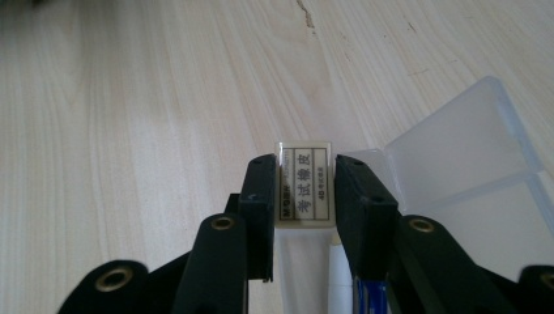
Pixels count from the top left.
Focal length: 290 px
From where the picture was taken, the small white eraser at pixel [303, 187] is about 3.8 inches away.
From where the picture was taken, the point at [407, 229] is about 2.6 inches away.
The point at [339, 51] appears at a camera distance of 9.0 inches.
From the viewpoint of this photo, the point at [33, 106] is 8.2 inches away.
